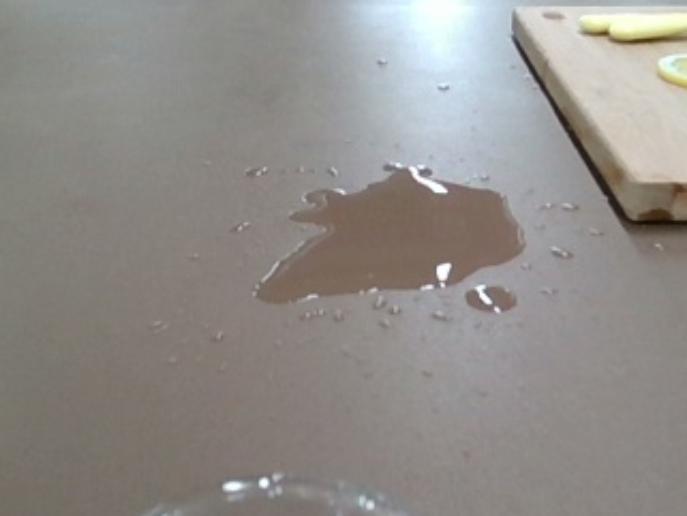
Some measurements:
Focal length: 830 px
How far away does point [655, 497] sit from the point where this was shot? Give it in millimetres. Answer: 192 millimetres.
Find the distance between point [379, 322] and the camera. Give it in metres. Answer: 0.269 metres.
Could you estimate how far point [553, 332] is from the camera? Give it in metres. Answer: 0.258 metres.
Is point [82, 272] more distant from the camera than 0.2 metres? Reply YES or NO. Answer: YES.
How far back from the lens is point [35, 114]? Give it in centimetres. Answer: 48.5 centimetres.
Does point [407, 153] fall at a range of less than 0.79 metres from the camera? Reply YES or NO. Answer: YES.
